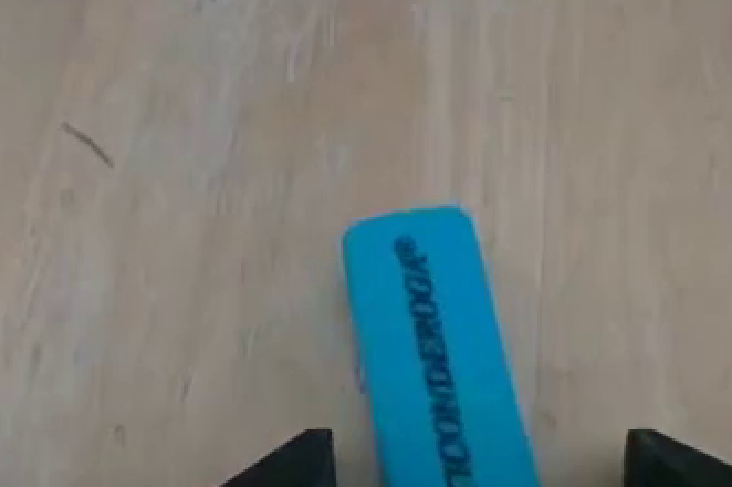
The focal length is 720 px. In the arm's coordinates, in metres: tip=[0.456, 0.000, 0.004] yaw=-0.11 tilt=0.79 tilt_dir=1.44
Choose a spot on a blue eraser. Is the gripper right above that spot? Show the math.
Blue eraser: pixel (452, 434)
Going straight down, the gripper lands at: (478, 459)
Gap right in the picture ≈ -0.004 m
Gap up in the picture ≈ 0.002 m
Picture right, in the arm's axes = (cos(yaw), sin(yaw)) = (cos(-0.11), sin(-0.11)) = (0.994, -0.110)
Picture up, in the arm's axes = (-sin(yaw), cos(yaw)) = (0.110, 0.994)
Move = gap right × picture right + gap up × picture up = -0.004 × (0.994, -0.110) + 0.002 × (0.110, 0.994) = (-0.004, 0.002) m
New position = tip + move = (0.456, 0.000) + (-0.004, 0.002) = (0.452, 0.002) m
Distance to move = √((-0.004)² + 0.002²) = 0.004 m
Lined up (within 0.02 m)? 0.004 < 0.02, so yes
